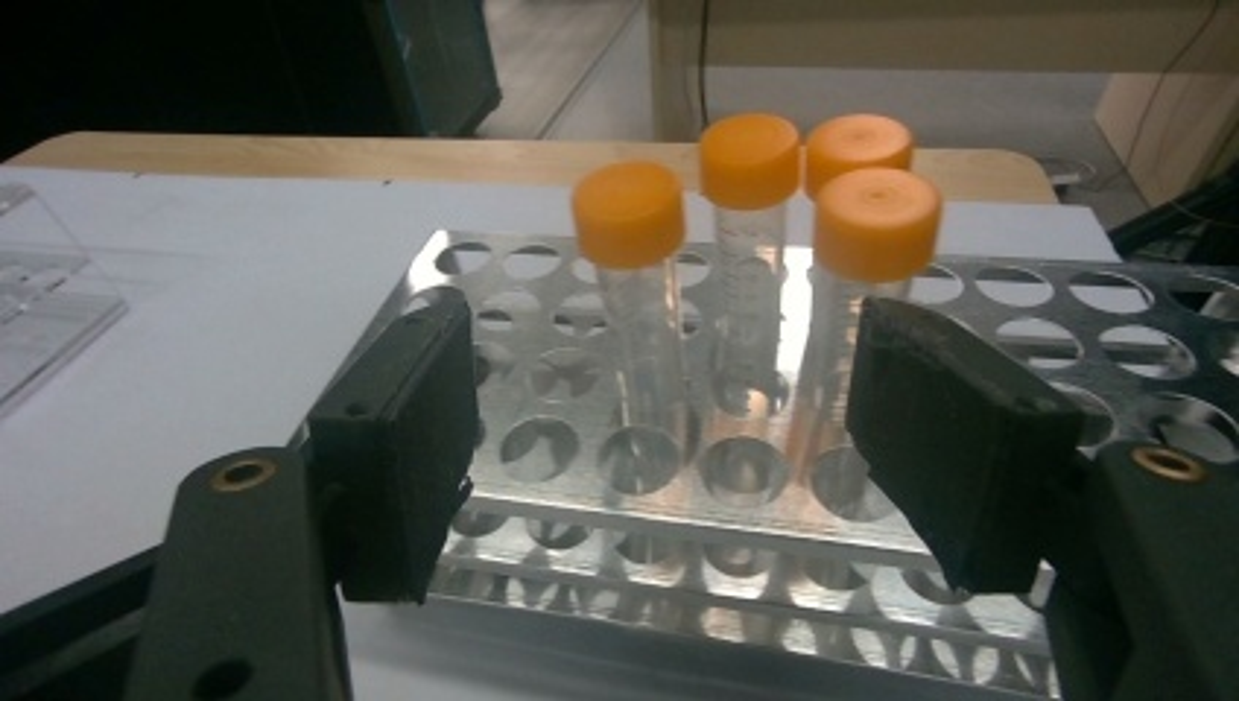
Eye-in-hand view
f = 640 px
### To centre the orange-capped tube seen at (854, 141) by extending the frame, which side should I extend, left or right?
Right

### Which way should the camera pan to push the orange-capped tube out of the frame as quickly as possible: right or left?
Left

